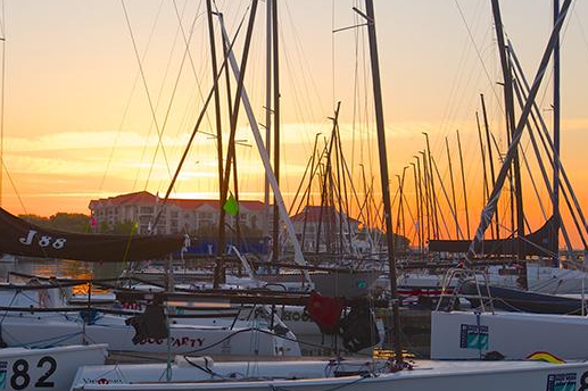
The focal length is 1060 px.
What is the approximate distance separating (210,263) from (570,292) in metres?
23.4

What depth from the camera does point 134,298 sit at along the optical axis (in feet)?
56.7

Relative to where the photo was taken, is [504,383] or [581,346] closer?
[504,383]

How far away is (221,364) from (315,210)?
58.1m

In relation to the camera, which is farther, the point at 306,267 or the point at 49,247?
the point at 306,267

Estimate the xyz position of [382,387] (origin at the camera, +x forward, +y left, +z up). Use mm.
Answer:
(14512, -1218, -2632)

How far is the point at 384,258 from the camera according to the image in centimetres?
3874

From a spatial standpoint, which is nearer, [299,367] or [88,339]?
[299,367]

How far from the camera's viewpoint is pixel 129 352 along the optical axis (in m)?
18.1

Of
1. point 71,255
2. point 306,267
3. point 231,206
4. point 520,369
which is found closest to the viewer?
point 520,369

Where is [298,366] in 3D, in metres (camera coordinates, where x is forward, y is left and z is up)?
(15.74, -0.07, -2.55)

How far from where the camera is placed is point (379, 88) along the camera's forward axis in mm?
15292

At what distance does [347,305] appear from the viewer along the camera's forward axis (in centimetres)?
1626

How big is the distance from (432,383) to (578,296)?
10.4 m

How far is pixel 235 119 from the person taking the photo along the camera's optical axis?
92.3 feet

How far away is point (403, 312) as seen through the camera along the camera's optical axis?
97.9 feet

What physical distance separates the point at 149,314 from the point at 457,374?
4.76 meters

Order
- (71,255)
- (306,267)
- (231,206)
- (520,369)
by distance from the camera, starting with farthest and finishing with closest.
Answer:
(231,206) → (306,267) → (71,255) → (520,369)

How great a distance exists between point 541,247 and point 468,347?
11.7 meters

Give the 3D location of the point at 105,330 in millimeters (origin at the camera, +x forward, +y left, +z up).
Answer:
(19011, 3377, -2412)

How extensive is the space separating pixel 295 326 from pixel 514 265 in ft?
28.5

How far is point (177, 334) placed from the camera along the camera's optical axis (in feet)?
62.8

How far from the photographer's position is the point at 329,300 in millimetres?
16078
